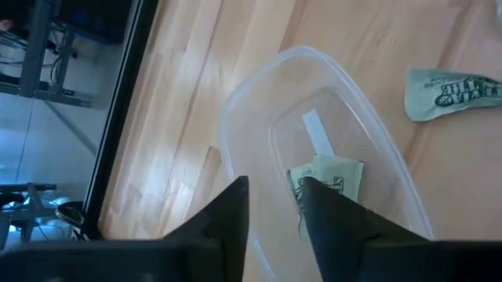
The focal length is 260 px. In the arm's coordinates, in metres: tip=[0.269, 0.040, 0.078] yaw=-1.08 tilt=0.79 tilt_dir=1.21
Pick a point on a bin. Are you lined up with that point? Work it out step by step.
Bin: at (236, 124)
Where the gripper would land if lowered straight down: (333, 191)
Gap right in the image ~ -0.085 m
Gap up in the image ~ 0.062 m
Image right, in the arm's axes = (cos(yaw), sin(yaw)) = (cos(-1.08), sin(-1.08)) = (0.471, -0.882)
Image up, in the arm's axes = (-sin(yaw), cos(yaw)) = (0.882, 0.471)
Move = gap right * image right + gap up * image up = -0.085 * (0.471, -0.882) + 0.062 * (0.882, 0.471) = (0.015, 0.104) m
Target = tip + move = (0.269, 0.040) + (0.015, 0.104) = (0.284, 0.144) m
Distance to move = sqrt(0.015**2 + 0.104**2) = 0.105 m
Lined up (within 0.02 m)? 0.105 >= 0.02, so no
